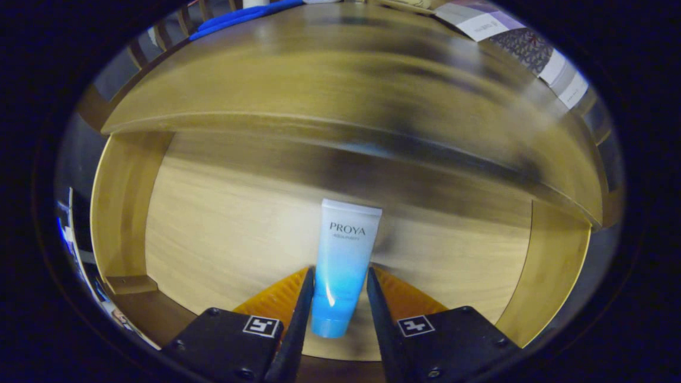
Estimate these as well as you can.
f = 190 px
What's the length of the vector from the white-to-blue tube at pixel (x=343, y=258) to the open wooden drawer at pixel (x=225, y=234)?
Roughly 110 mm.
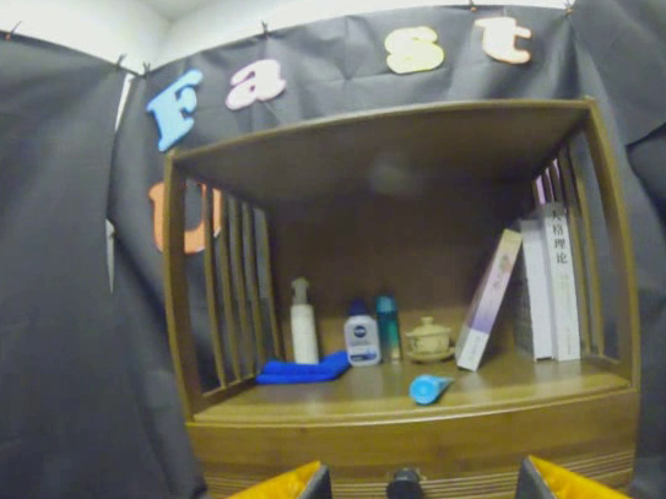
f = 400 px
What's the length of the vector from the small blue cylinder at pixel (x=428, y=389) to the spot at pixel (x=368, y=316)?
Roughly 310 mm.
